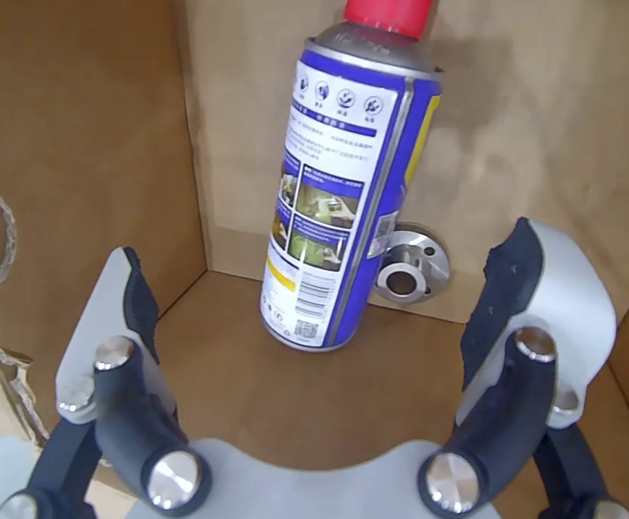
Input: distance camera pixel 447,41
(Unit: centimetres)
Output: 16.4cm
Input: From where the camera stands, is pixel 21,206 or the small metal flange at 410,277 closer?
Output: Pixel 21,206
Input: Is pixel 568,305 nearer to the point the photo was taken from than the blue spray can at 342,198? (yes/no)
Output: Yes
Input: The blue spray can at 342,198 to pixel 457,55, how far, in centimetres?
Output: 9.3cm
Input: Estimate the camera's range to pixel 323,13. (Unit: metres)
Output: 0.173m
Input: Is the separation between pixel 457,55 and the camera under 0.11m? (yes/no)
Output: No
